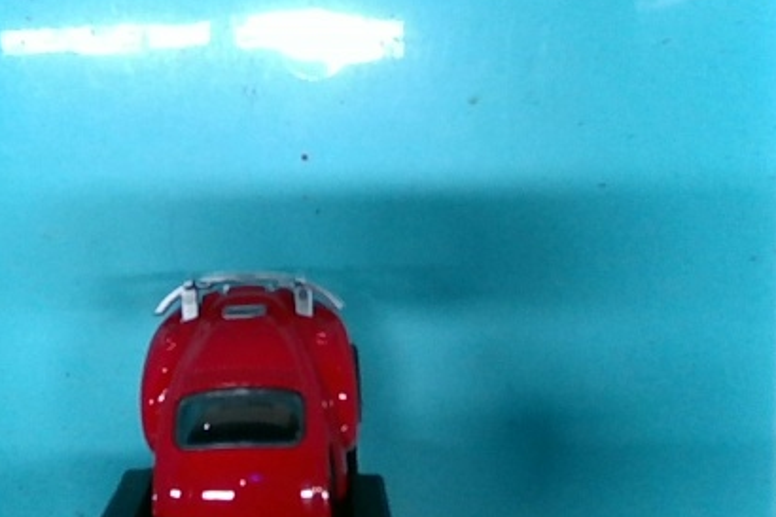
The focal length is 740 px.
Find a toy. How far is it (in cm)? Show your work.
Pixel: (252, 381)
Opposite edges: (154, 487), (347, 487)
Span in the image = 347 - 154 = 193 px
Actual span ≈ 3.7 cm
Depth = focal length × actual span / span in the image = 740 × 3.7 / 193 = 14.2 cm
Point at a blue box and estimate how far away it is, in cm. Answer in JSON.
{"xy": [538, 72], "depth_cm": 17.0}
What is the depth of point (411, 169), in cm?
17.4
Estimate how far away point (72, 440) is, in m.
0.186
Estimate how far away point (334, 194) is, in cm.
17.6
